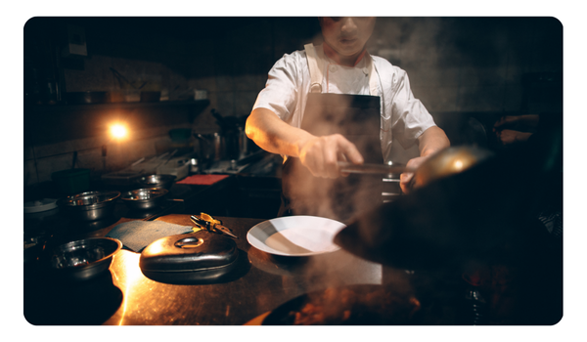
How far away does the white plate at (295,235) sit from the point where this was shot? 93.5 centimeters
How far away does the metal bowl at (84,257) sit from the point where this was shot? 83.1 centimeters
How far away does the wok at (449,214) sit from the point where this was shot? 67.9 centimeters
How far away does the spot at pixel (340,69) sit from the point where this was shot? 126.9 centimeters
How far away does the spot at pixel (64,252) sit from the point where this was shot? 81.4 centimeters
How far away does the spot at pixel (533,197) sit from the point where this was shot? 68.7 centimeters
